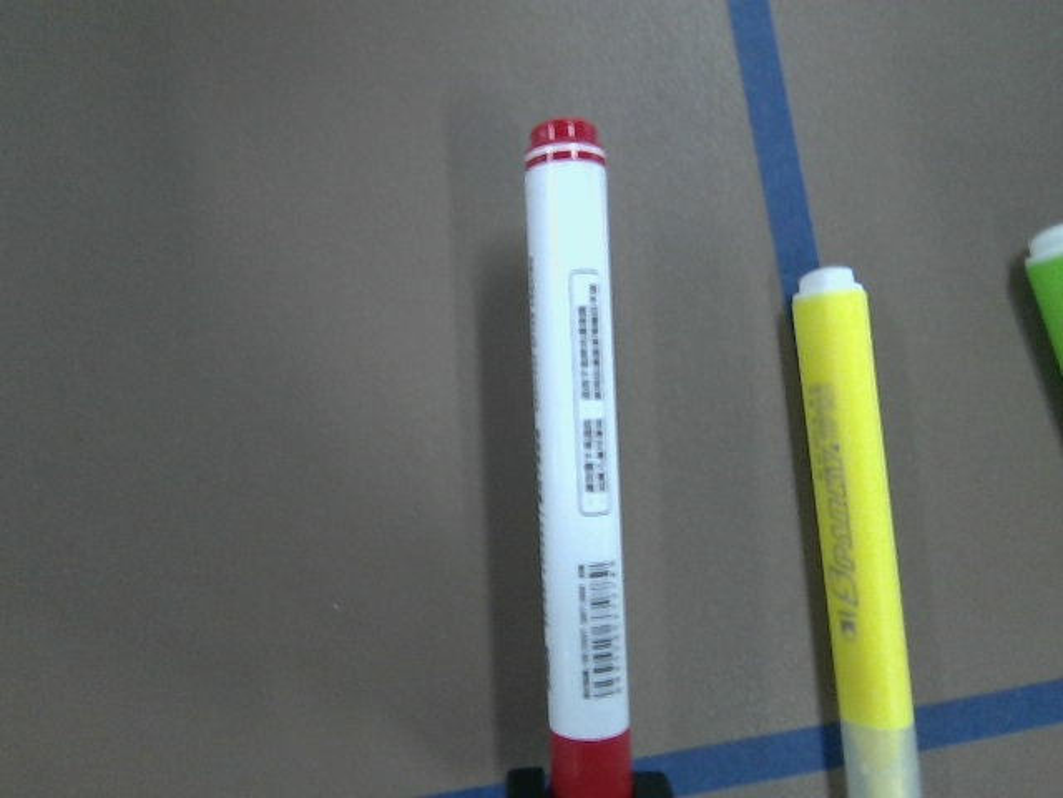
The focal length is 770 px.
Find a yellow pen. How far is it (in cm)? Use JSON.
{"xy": [832, 323], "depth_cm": 17.6}
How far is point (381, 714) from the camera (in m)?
0.176
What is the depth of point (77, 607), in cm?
17.3
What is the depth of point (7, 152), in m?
0.178
